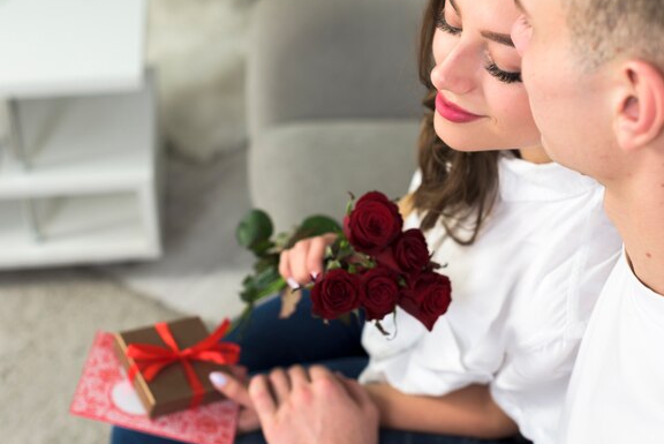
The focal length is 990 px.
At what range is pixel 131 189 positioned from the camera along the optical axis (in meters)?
2.17

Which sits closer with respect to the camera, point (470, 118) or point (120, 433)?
point (470, 118)

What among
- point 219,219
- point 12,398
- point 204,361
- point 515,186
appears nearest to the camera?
point 515,186

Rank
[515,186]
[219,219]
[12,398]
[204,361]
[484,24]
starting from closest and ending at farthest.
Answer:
[484,24] → [515,186] → [204,361] → [12,398] → [219,219]

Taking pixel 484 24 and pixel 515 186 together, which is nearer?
pixel 484 24

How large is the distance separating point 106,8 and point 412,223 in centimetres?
128

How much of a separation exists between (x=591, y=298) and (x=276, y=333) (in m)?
0.54

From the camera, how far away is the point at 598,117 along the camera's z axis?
2.37ft

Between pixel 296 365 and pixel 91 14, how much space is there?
3.94 ft

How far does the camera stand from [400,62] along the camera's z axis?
6.69 feet

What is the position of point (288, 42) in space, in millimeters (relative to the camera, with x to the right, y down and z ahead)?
(-90, -374, 2056)

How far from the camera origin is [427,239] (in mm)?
1285

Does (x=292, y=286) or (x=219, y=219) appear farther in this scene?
(x=219, y=219)

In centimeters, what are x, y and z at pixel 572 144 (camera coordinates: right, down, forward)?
(18, -6, 76)

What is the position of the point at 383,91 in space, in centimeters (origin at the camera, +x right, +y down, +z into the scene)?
(11, -27, 206)

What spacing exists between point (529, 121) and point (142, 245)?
4.88 ft

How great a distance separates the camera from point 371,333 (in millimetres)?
1351

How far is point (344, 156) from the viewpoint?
1.88m

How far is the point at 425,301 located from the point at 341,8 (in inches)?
44.1

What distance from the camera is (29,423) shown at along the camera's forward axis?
198cm

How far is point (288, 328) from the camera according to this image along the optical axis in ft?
4.84

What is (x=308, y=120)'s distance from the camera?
2046 millimetres

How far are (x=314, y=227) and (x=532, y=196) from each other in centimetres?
38
